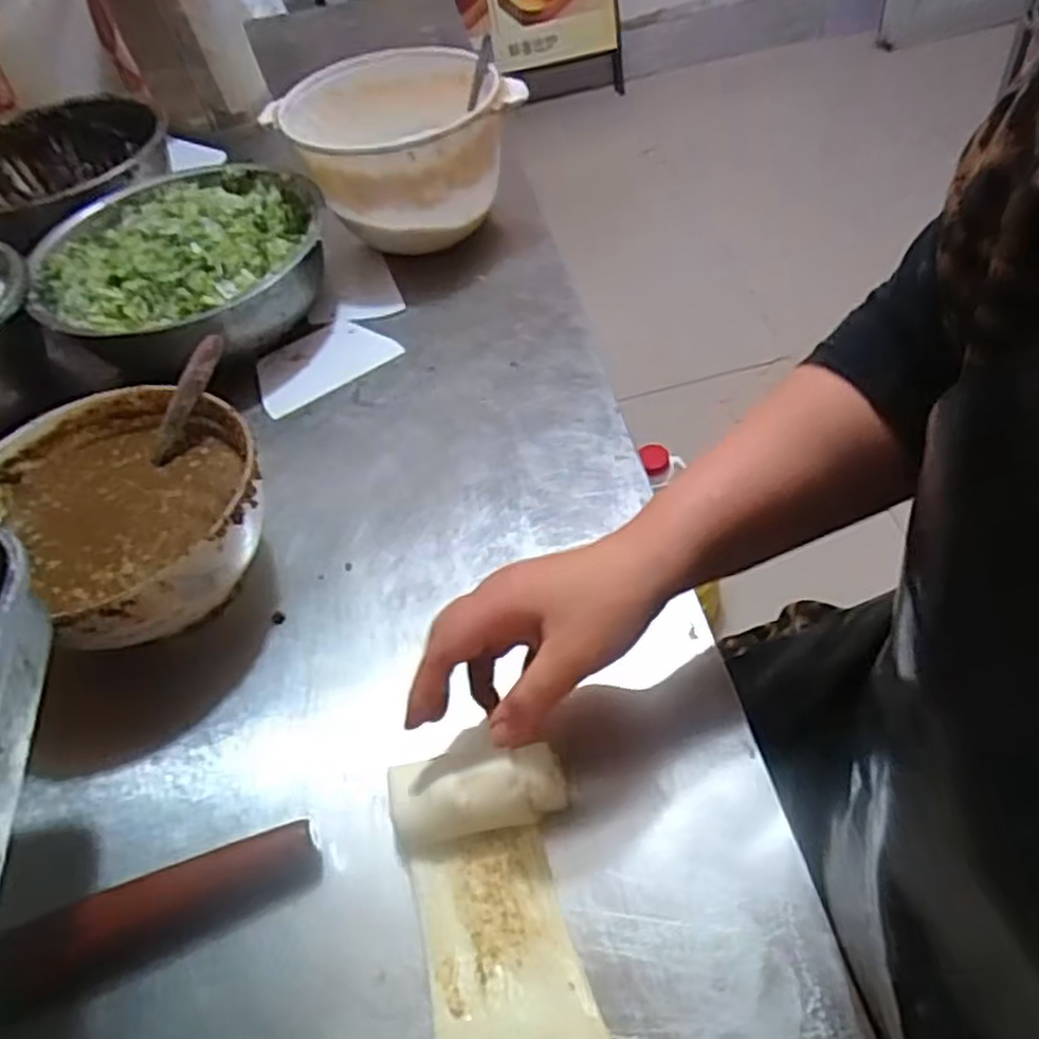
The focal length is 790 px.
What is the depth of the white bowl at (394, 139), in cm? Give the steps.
Endpoints: (267, 106), (522, 105)
Actual size ≈ 22.9 cm
Apparent size = sqrt((522 - 267)^2 + (106 - 105)^2) = 255 px
Distance = focal length * actual size / apparent size = 790 * 22.9 / 255 = 70.9 cm
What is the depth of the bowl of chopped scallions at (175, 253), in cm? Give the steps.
Endpoints: (29, 299), (314, 198)
Actual size ≈ 25.7 cm
Apparent size = sqrt((314 - 29)^2 + (299 - 198)^2) = 302 px
Distance = focal length * actual size / apparent size = 790 * 25.7 / 302 = 67.2 cm
